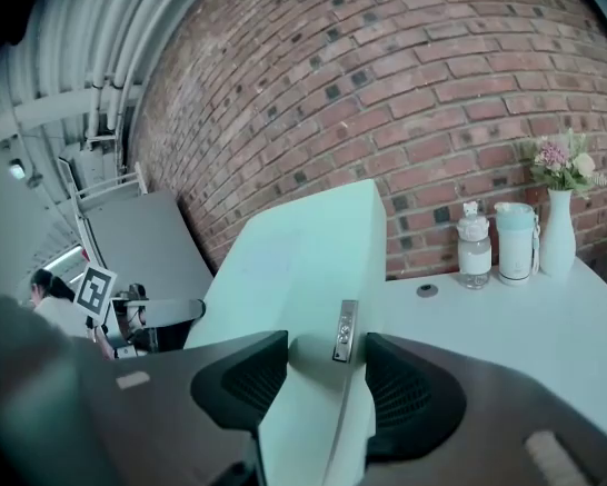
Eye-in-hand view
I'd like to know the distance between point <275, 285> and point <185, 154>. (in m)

1.032

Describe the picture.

A black two-fingered gripper is at a pale panel with a small metal fitting, beside a white surface holding containers and flowers in front of a brick wall.

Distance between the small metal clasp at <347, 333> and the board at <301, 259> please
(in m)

0.062

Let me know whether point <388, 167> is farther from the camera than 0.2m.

yes

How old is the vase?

The photo can't show how old the vase is.

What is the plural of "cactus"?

The plural is "cacti" or "cactuses".

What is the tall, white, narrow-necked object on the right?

It is a vase.

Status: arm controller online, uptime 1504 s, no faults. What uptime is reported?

The reported uptime is 1504 s.

